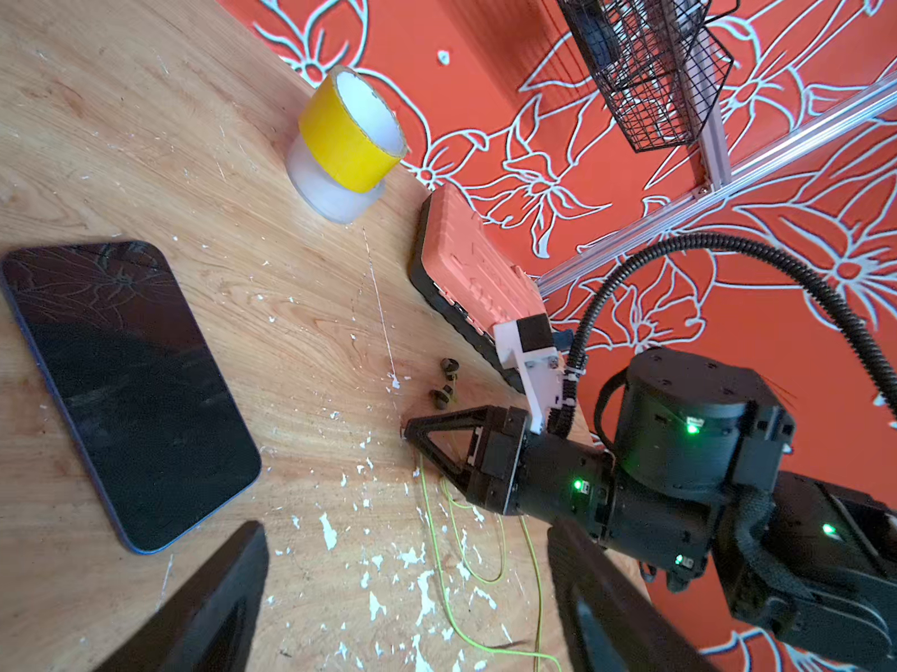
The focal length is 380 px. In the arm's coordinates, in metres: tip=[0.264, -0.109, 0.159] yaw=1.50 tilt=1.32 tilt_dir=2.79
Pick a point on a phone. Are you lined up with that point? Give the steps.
Phone: at (96, 299)
Going straight down, the gripper lands at: (175, 602)
Error right in the picture ≈ -0.087 m
Error up in the picture ≈ 0.113 m
Picture right, in the arm's axes = (cos(yaw), sin(yaw)) = (cos(1.50), sin(1.50)) = (0.071, 0.997)
Picture up, in the arm's axes = (-sin(yaw), cos(yaw)) = (-0.997, 0.071)
Move = error right × picture right + error up × picture up = -0.087 × (0.071, 0.997) + 0.113 × (-0.997, 0.071) = (-0.119, -0.079) m
Target = tip + move = (0.264, -0.109) + (-0.119, -0.079) = (0.145, -0.188) m
Length of the move = √((-0.119)² + (-0.079)²) = 0.143 m
Lined up (within 0.02 m)? 0.143 ≥ 0.02, so no
